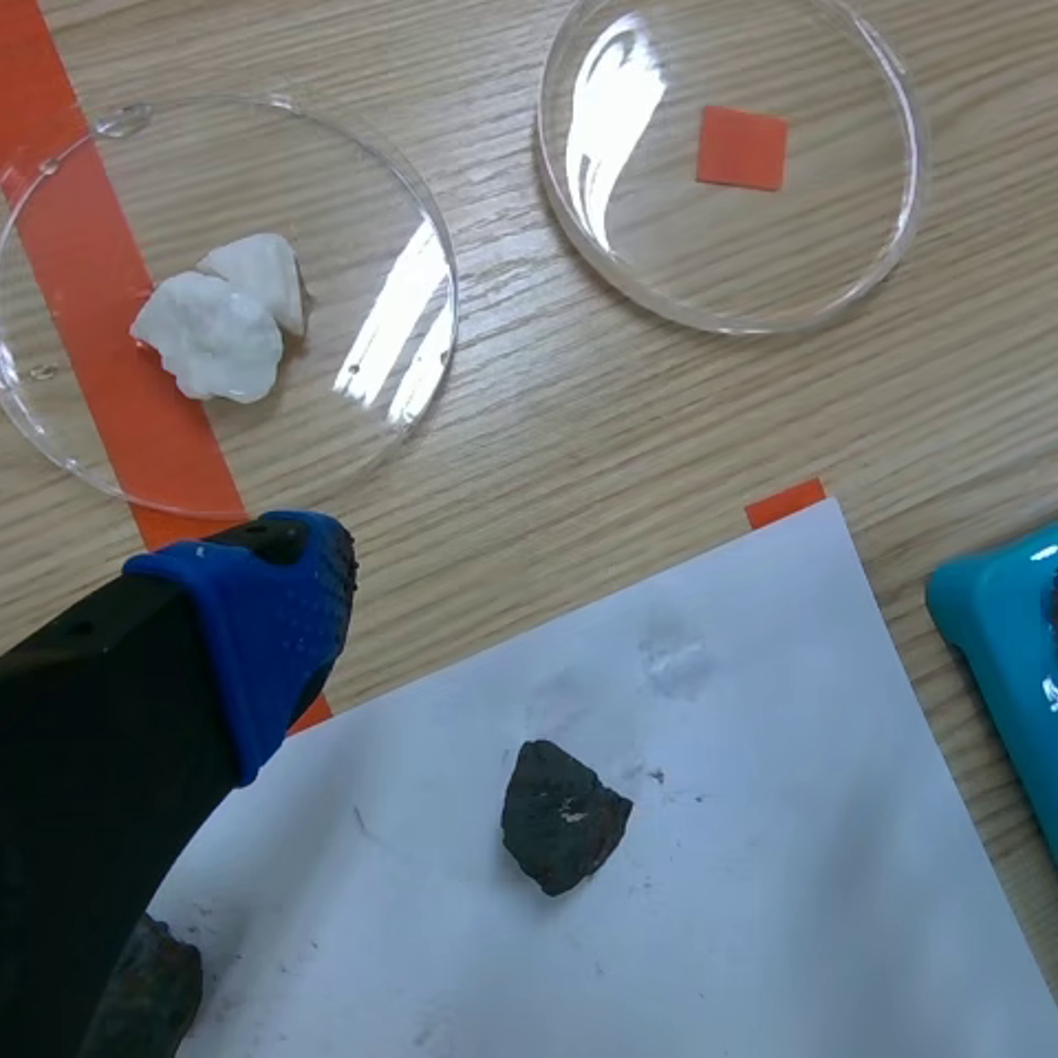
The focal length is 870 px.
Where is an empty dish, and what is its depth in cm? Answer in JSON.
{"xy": [865, 221], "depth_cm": 21.5}
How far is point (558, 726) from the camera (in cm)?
18.3
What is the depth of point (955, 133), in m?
0.224
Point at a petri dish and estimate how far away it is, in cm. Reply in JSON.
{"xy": [27, 331], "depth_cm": 17.6}
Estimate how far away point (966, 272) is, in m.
0.219
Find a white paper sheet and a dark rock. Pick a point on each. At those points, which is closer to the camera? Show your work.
White paper sheet: at (776, 929), depth ≈ 18.5 cm
Dark rock: at (560, 814), depth ≈ 16.4 cm
Depths: 16.4 < 18.5
Closer to the camera: dark rock
